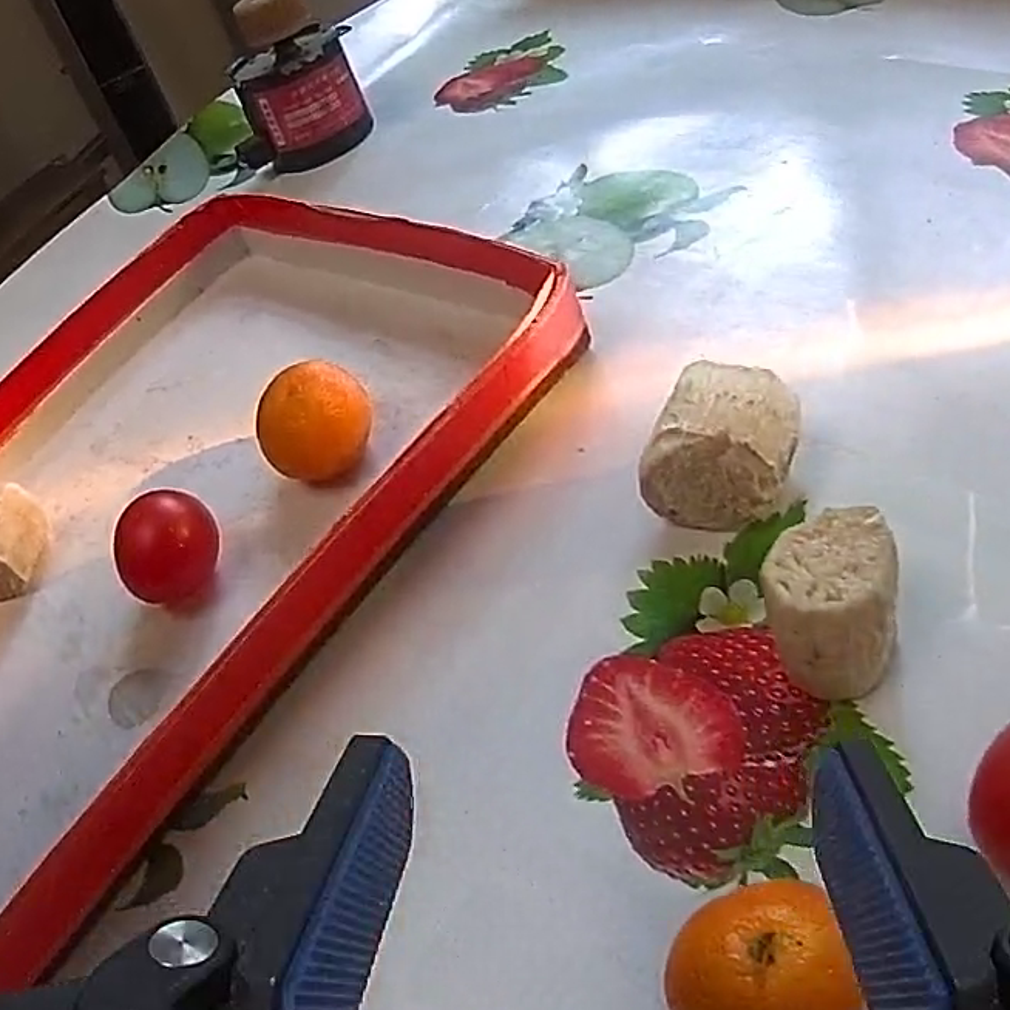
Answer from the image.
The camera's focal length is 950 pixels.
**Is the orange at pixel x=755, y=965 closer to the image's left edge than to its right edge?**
no

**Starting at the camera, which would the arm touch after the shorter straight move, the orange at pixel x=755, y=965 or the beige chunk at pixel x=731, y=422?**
the orange

